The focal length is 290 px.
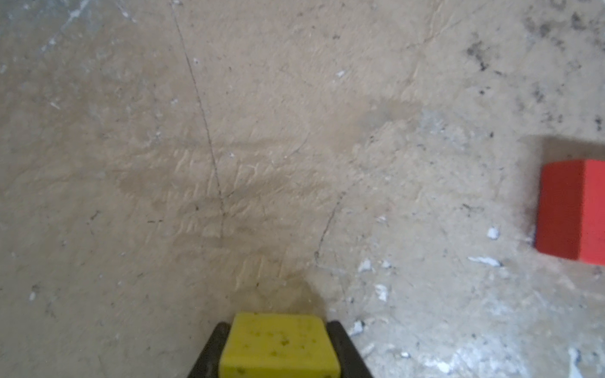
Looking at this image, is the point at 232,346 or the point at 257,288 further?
the point at 257,288

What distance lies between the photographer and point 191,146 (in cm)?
9.8

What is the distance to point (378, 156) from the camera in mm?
104

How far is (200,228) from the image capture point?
0.322 feet

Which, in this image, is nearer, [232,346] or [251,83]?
[232,346]

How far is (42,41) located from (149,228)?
0.073m

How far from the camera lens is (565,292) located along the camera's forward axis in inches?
4.34

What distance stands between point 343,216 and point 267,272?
0.105ft

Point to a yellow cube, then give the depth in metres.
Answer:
[279,377], 0.072 metres

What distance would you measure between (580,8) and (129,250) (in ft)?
0.592

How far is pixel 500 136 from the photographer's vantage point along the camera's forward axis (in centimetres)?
10.9

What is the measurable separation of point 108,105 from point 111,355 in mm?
80

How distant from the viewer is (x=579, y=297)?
0.111m

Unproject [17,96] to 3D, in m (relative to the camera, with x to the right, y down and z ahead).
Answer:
(-0.100, -0.031, 0.092)

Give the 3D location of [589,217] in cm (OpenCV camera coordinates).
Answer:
(8.5, 0.8, 9.5)

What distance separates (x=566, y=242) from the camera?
0.098 metres

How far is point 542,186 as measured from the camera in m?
0.108
